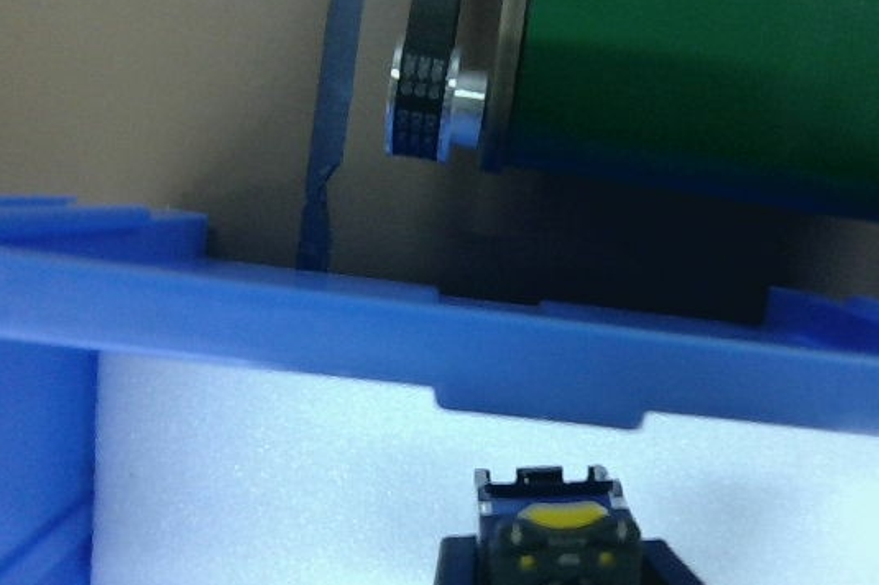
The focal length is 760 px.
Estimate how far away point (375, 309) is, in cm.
10.3
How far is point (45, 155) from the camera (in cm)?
23.1
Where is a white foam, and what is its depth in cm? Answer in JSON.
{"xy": [276, 508], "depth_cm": 22.4}
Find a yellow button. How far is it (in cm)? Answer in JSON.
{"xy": [575, 513], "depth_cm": 13.9}
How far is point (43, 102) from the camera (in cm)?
22.9
